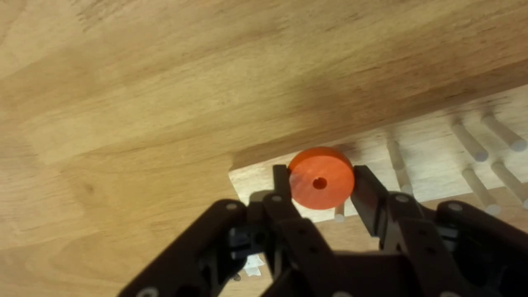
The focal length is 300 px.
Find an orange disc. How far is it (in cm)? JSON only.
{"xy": [321, 171], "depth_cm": 15.7}
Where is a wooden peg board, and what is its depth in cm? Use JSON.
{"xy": [437, 159], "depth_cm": 17.1}
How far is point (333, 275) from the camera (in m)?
0.07
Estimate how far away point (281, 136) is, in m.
0.20
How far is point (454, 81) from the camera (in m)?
0.16
